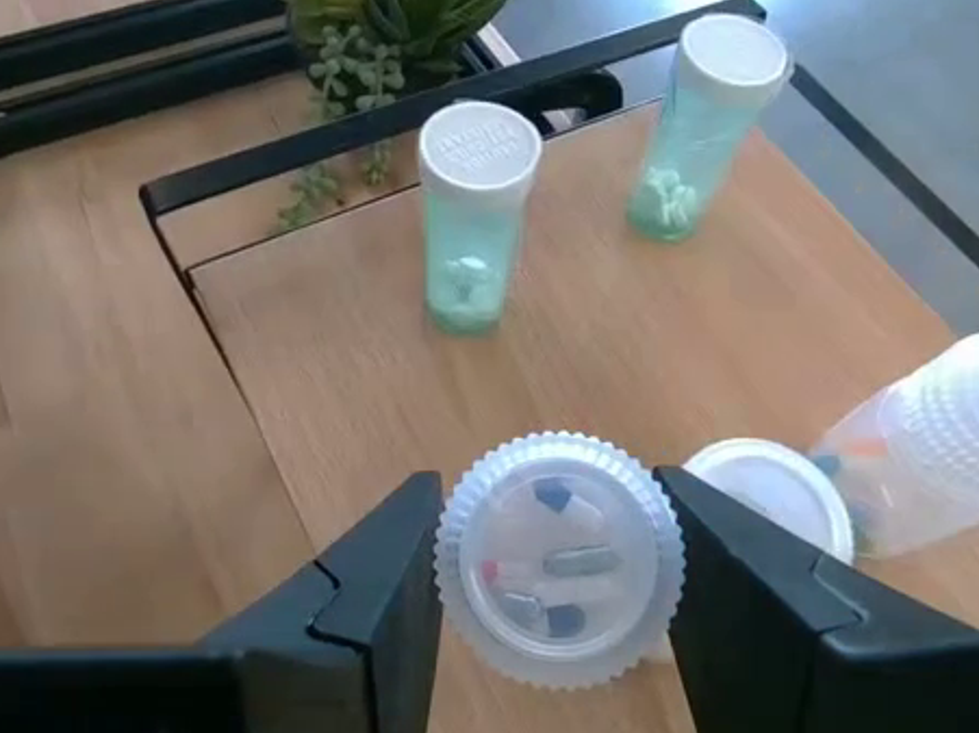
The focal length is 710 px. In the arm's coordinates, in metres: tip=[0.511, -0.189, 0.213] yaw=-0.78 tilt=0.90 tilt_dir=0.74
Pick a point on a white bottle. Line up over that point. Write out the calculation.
White bottle: at (960, 430)
Where the gripper would land: (554, 497)
Offset right in the picture ≈ 0.081 m
Offset up in the picture ≈ 0.020 m
Picture right, in the arm's axes = (cos(yaw), sin(yaw)) = (cos(-0.78), sin(-0.78)) = (0.711, -0.703)
Picture up, in the arm's axes = (-sin(yaw), cos(yaw)) = (0.703, 0.711)
Move = offset right × picture right + offset up × picture up = 0.081 × (0.711, -0.703) + 0.020 × (0.703, 0.711) = (0.072, -0.043) m
Goal = tip + move = (0.511, -0.189) + (0.072, -0.043) = (0.583, -0.232) m
Distance to move = √(0.072² + (-0.043)²) = 0.084 m
Already lined up (within 0.02 m)? 0.084 ≥ 0.02, so no
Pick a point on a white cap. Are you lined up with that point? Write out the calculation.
White cap: at (765, 491)
Where the gripper would land: (554, 497)
Offset right in the picture ≈ 0.048 m
Offset up in the picture ≈ 0.014 m
Picture right, in the arm's axes = (cos(yaw), sin(yaw)) = (cos(-0.78), sin(-0.78)) = (0.711, -0.703)
Picture up, in the arm's axes = (-sin(yaw), cos(yaw)) = (0.703, 0.711)
Move = offset right × picture right + offset up × picture up = 0.048 × (0.711, -0.703) + 0.014 × (0.703, 0.711) = (0.044, -0.024) m
Goal = tip + move = (0.511, -0.189) + (0.044, -0.024) = (0.555, -0.213) m
Distance to move = √(0.044² + (-0.024)²) = 0.050 m
Lined up (within 0.02 m)? 0.050 ≥ 0.02, so no
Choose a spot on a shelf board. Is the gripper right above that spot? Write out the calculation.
Shelf board: at (647, 332)
Where the gripper would land: (554, 497)
Offset right in the picture ≈ 0.041 m
Offset up in the picture ≈ 0.077 m
Picture right, in the arm's axes = (cos(yaw), sin(yaw)) = (cos(-0.78), sin(-0.78)) = (0.711, -0.703)
Picture up, in the arm's axes = (-sin(yaw), cos(yaw)) = (0.703, 0.711)
Move = offset right × picture right + offset up × picture up = 0.041 × (0.711, -0.703) + 0.077 × (0.703, 0.711) = (0.083, 0.026) m
Goal = tip + move = (0.511, -0.189) + (0.083, 0.026) = (0.594, -0.163) m
Distance to move = √(0.083² + 0.026²) = 0.087 m
Lined up (within 0.02 m)? 0.087 ≥ 0.02, so no
